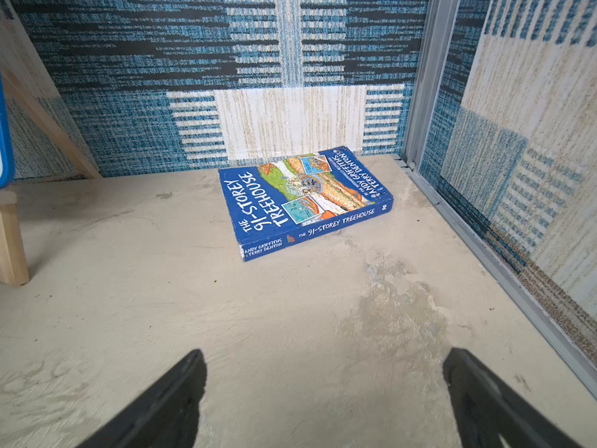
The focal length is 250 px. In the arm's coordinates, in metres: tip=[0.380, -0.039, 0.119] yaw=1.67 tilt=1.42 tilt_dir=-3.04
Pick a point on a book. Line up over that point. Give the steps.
Book: at (294, 199)
Going straight down, the gripper lands: below the picture
Offset right in the picture ≈ -0.044 m
Offset up in the picture ≈ 0.221 m
Picture right, in the arm's axes = (cos(yaw), sin(yaw)) = (cos(1.67), sin(1.67)) = (-0.099, 0.995)
Picture up, in the arm's axes = (-sin(yaw), cos(yaw)) = (-0.995, -0.099)
Move = offset right × picture right + offset up × picture up = -0.044 × (-0.099, 0.995) + 0.221 × (-0.995, -0.099) = (-0.216, -0.066) m
Goal = tip + move = (0.380, -0.039) + (-0.216, -0.066) = (0.164, -0.105) m
Distance to move = √((-0.216)² + (-0.066)²) = 0.226 m
Lined up already (within 0.02 m)? 0.226 ≥ 0.02, so no
